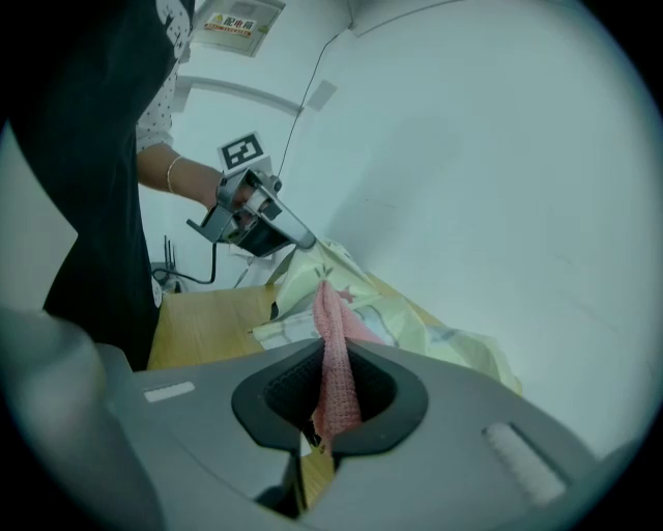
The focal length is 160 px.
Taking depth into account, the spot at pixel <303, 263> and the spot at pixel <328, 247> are 4.7 centimeters apart.
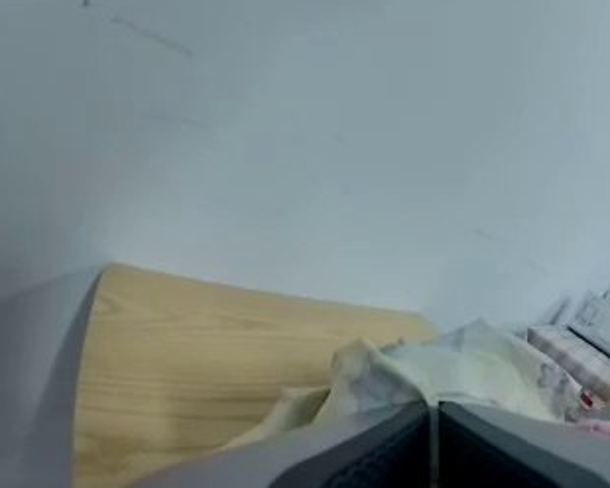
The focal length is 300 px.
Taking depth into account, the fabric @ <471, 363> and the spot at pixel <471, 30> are 51.2 centimeters apart.
